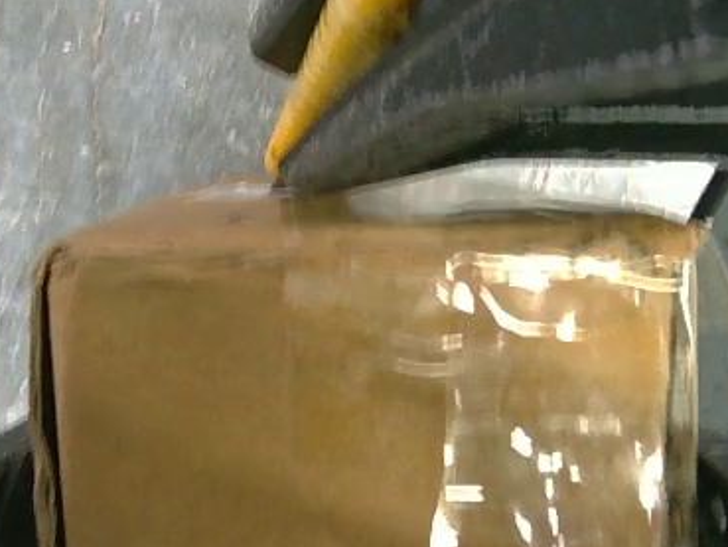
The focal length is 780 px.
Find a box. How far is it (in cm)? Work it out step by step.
Pixel: (365, 467)
Endpoints: (38, 469), (693, 469)
Span in pixels = 693 - 38 = 655 px
Real span ≈ 7.0 cm
Depth = focal length * real span / span in pixels = 780 * 7.0 / 655 = 8.3 cm
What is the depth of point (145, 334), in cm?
7.9
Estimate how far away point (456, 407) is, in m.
0.080
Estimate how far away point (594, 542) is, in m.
0.082
